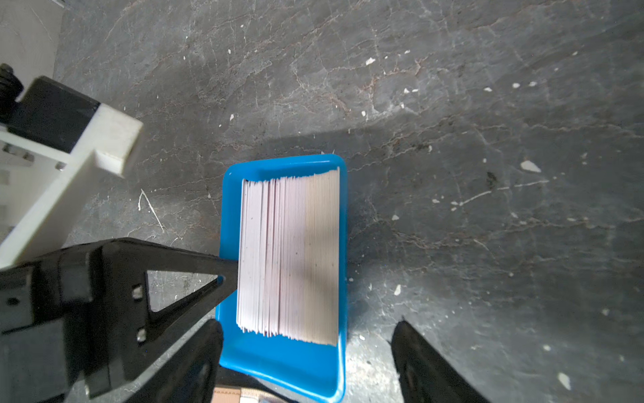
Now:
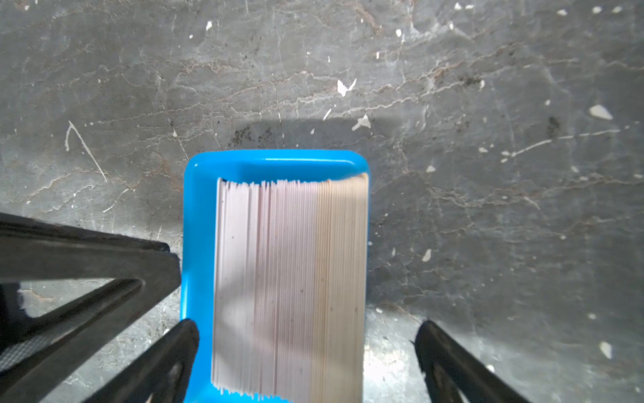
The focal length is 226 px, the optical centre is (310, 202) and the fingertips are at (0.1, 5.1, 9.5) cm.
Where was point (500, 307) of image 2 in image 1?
[463, 337]
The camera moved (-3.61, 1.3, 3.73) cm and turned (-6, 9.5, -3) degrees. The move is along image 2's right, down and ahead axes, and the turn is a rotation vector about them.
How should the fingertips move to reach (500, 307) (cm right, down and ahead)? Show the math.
In image 1: (463, 337)
Lens distortion: small
With the camera's turn undone = (463, 337) rotated by (6, -9.5, 3) degrees = (402, 303)
Parallax in x = 402 - 500 = -98 px
Pixels from centre = 402 - 310 = 92 px
Depth = (focal length × move right - pixels from centre × move ahead) / parallax = (226 × (-3.61) - 92 × 3.73) / (-98) = (-815.86 - 343.16) / (-98) = -1159.02 / (-98) = 11.8 cm
Right of the camera ≈ 10.0 cm
Down from the camera ≈ 5.1 cm
From the fingertips = (right, down, depth) - fingertips = (10.0, 5.1, 11.8) - (0.1, 5.1, 9.5) = (9.9, 0.0, 2.3) cm
Between the fingers? no
